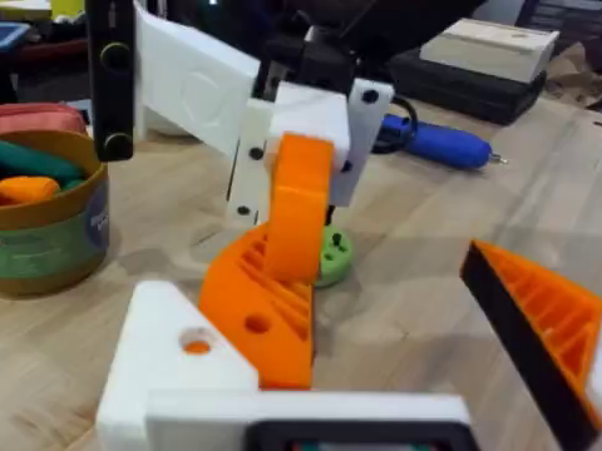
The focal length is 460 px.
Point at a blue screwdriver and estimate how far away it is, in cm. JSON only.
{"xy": [449, 145], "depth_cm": 59.5}
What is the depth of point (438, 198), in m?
0.549
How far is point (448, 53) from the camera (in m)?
0.777
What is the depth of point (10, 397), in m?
0.316
